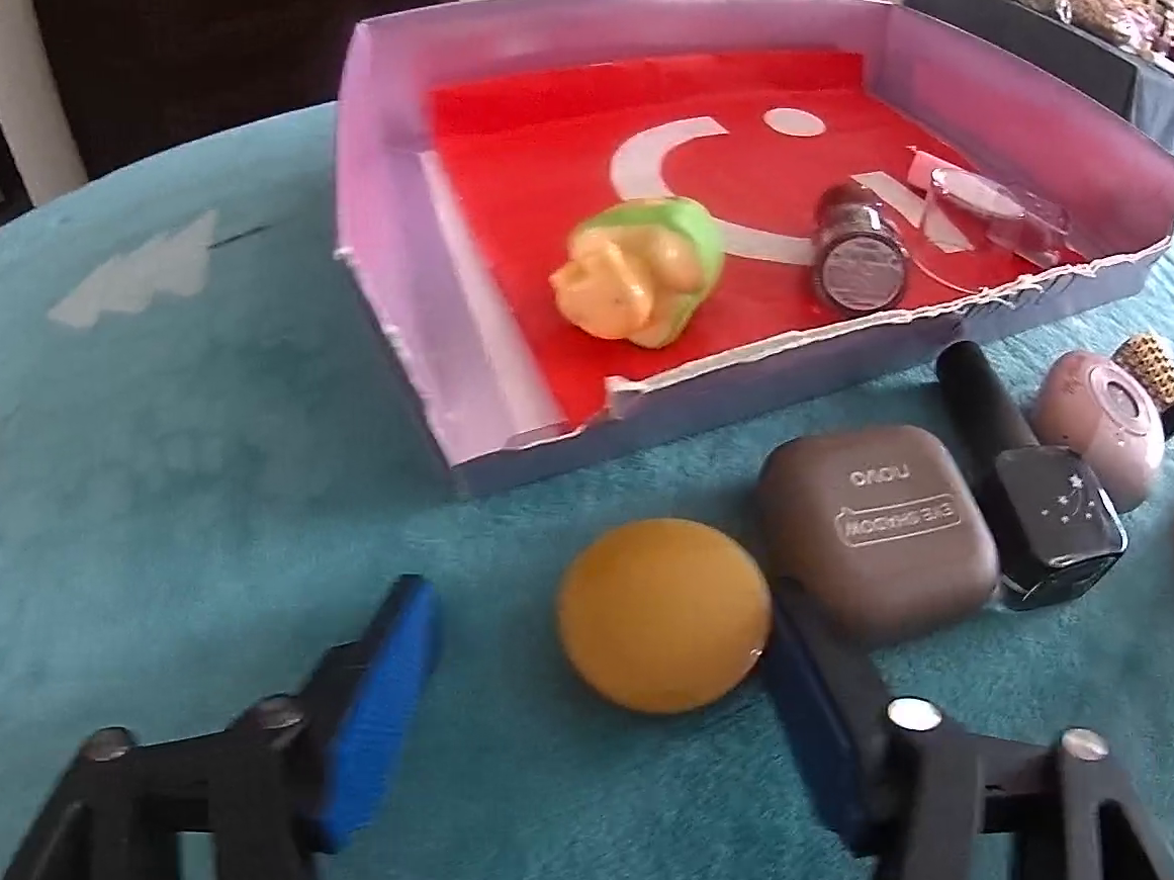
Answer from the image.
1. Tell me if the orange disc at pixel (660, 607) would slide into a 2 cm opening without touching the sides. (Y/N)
N
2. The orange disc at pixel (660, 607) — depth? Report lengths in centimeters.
Roughly 10.1 cm.
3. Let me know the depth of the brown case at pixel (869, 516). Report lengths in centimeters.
The depth is 11.3 cm.
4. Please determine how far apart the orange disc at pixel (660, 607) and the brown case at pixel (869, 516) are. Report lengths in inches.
~1.8 in
